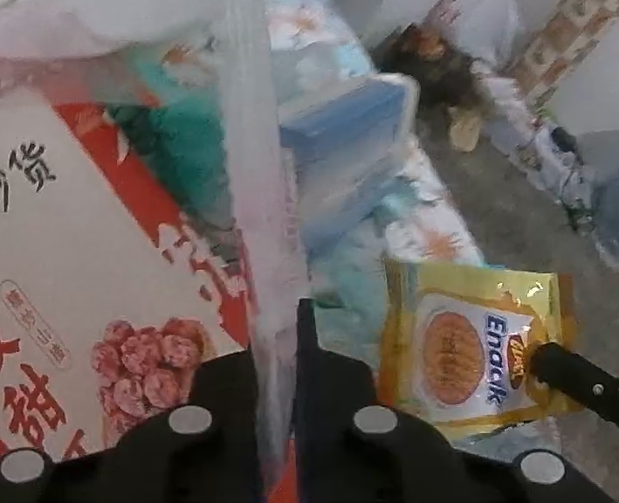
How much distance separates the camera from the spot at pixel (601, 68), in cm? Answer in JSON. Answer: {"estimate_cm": 141.7}
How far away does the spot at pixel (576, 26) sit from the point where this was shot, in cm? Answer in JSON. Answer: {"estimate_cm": 128.1}
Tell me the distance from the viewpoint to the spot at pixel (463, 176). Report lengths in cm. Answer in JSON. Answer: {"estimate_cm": 127.0}
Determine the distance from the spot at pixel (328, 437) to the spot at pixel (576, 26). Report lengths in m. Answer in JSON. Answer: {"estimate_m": 1.556}
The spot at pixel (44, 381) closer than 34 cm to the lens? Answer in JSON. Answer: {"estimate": true}
